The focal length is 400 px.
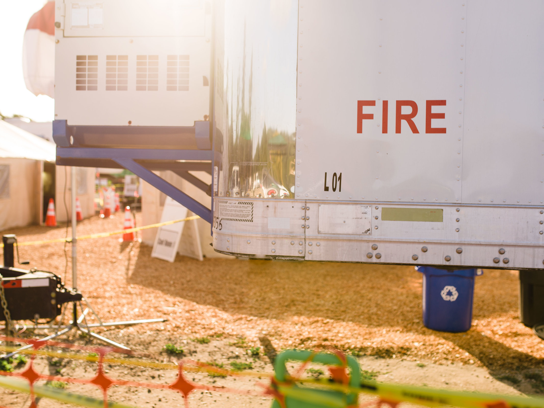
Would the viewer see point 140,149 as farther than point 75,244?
No

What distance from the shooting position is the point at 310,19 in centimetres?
238

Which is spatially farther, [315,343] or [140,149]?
[315,343]

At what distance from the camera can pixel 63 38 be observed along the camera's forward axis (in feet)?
10.6

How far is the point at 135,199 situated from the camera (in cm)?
1777

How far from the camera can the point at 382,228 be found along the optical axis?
7.69ft

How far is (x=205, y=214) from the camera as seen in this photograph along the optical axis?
3.28 metres

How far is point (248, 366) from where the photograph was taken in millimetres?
3954

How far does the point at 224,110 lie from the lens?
101 inches

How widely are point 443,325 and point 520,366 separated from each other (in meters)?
0.88

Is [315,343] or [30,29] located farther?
[315,343]

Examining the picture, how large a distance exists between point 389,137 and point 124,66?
2142 mm

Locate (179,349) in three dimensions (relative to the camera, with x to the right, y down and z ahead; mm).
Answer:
(-966, 1520, 4201)

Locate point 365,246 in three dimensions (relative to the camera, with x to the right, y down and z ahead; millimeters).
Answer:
(548, 248, 2361)

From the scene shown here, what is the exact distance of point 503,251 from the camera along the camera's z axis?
2.28 meters

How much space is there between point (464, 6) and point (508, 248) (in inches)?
54.9

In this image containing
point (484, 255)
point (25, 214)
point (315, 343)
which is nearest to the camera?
point (484, 255)

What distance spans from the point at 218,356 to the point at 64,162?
241 cm

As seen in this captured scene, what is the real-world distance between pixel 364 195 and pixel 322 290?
179 inches

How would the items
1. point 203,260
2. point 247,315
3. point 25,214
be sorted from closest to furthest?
point 247,315
point 203,260
point 25,214

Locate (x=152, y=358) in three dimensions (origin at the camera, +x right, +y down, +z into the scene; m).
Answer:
(-1.20, 1.56, 4.05)

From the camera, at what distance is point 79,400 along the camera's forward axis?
190 cm

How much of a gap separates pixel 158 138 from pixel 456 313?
12.3 ft
